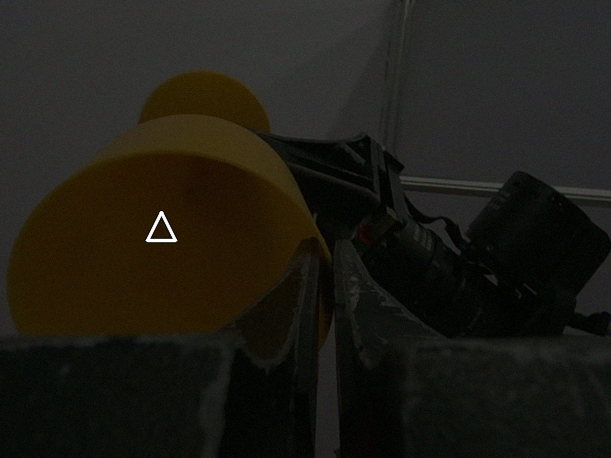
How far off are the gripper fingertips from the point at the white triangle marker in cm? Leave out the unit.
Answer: 5.9
